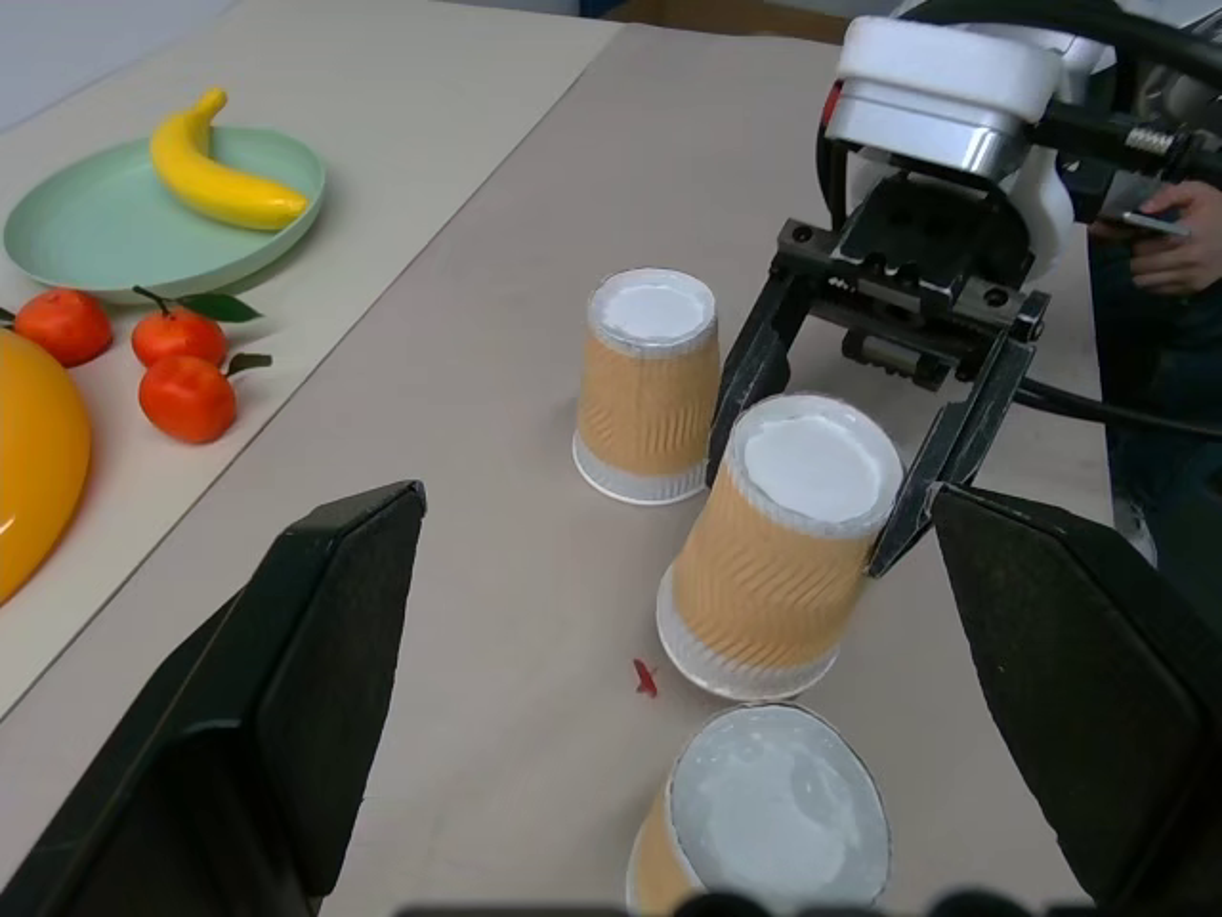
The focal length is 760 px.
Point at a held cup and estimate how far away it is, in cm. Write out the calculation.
Location: (774, 547)
Opposite edges: (699, 514), (863, 583)
Span in pixels = √((863 - 699)² + (583 - 514)²) = 178 px
Actual span ≈ 5.3 cm
Distance from the camera = focal length · actual span / span in pixels = 760 · 5.3 / 178 = 22.6 cm
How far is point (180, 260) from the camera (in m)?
0.462
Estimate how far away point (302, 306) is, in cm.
43.6
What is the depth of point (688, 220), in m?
0.488
